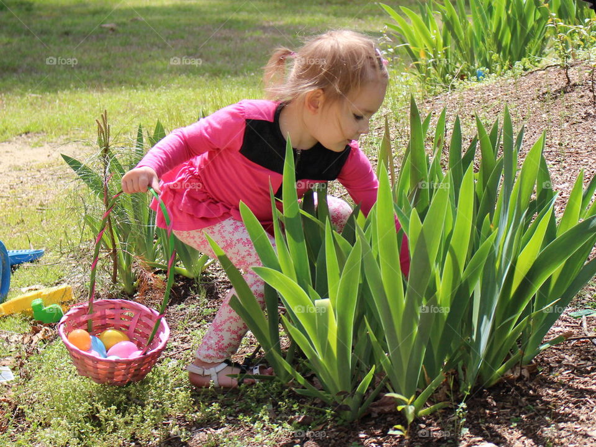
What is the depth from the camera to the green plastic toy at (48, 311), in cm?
251.2
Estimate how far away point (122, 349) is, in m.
2.086
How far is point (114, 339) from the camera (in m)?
2.176
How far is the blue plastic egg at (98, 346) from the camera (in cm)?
208.6
